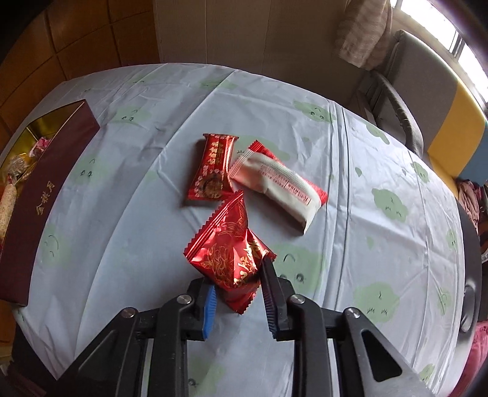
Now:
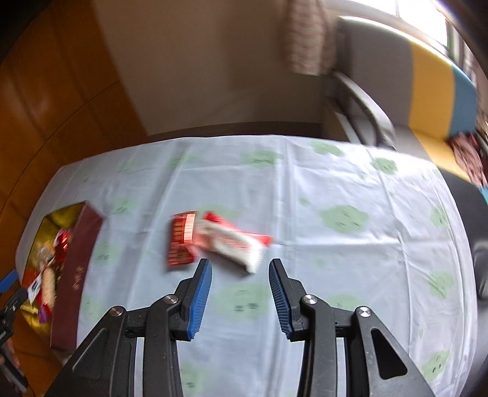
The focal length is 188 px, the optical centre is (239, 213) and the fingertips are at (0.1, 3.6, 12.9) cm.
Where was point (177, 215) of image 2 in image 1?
[212, 135]
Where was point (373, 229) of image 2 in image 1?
[410, 225]
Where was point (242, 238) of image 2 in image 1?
[303, 185]
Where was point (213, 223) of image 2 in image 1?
[266, 157]
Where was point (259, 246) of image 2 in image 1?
[318, 202]
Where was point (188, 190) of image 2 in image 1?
[226, 114]
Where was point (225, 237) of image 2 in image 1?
[280, 178]
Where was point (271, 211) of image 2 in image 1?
[328, 168]
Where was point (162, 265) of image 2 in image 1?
[175, 196]
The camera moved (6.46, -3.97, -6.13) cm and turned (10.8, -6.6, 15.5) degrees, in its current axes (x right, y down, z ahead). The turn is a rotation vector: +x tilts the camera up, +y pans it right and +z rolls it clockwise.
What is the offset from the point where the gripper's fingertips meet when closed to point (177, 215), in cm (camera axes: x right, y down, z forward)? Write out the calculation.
Same point in image 1: (212, 135)
Lens distortion: small
Without the rotation = (212, 135) rotated by (-10.8, 6.6, -15.5) degrees = (221, 181)
Shift in x = 221 - 177 = 44 px
Pixels from centre = 221 - 239 = -18 px
Depth = (focal length * move right - pixels from centre * move ahead) / shift = (188 * 6.46 - (-18) * (-6.13)) / 44 = (1214.48 - 110.34) / 44 = 1104.14 / 44 = 25.1 cm
Right of the camera ~ -8.7 cm
Down from the camera ~ 0.3 cm
Offset = (right, down, depth) - fingertips = (-8.7, 0.3, 25.1) - (0.1, 3.6, 12.9) = (-8.8, -3.3, 12.2) cm
Would closing now pinch that exact spot? no
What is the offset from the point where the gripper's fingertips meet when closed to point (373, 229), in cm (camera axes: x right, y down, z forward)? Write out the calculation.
Same point in image 1: (410, 225)
Lens distortion: too large to triangulate
Depth ~ 20.3 cm
Right of the camera ~ 17.8 cm
Down from the camera ~ 2.2 cm
Offset = (right, down, depth) - fingertips = (17.8, 2.2, 20.3) - (0.1, 3.6, 12.9) = (17.7, -1.4, 7.4) cm
Would closing now pinch that exact spot? no
